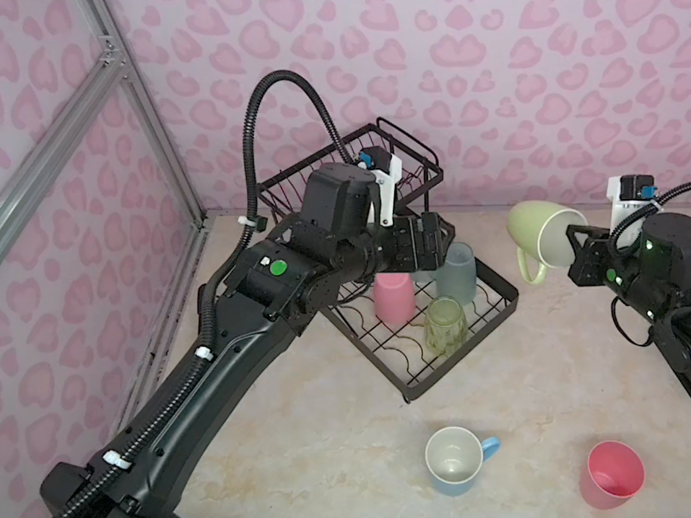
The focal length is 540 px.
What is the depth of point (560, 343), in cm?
101.8
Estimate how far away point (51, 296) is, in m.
0.817
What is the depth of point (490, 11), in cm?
93.2
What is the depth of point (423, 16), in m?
0.935
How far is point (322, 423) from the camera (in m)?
0.918
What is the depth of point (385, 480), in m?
0.856
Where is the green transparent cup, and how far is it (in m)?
(446, 328), 0.919 m
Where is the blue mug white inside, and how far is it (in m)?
(455, 455), 0.865 m
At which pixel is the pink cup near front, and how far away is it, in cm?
(613, 474), 84.8 cm
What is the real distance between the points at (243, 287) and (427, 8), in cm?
65.9
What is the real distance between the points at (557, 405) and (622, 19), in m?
0.682
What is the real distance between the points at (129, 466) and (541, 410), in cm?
68.0
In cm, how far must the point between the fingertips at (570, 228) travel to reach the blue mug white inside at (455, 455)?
40.5
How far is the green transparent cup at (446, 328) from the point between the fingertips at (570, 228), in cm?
28.3
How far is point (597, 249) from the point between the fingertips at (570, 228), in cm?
10.7
